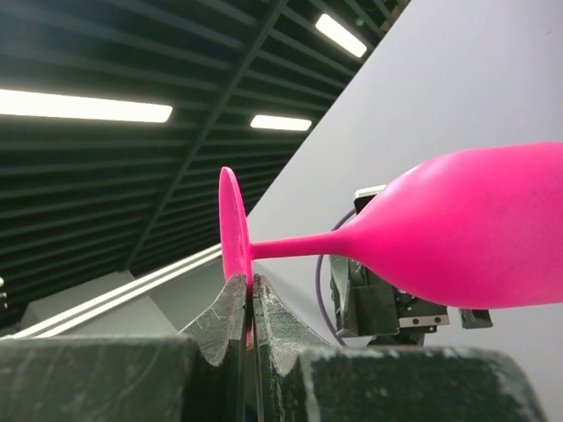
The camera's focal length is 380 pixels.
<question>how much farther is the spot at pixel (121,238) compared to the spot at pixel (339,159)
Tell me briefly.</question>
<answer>Around 218 cm deeper.</answer>
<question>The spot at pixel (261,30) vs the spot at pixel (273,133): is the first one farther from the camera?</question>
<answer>no</answer>
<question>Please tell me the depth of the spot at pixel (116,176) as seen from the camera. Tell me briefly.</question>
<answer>Depth: 243 cm.</answer>
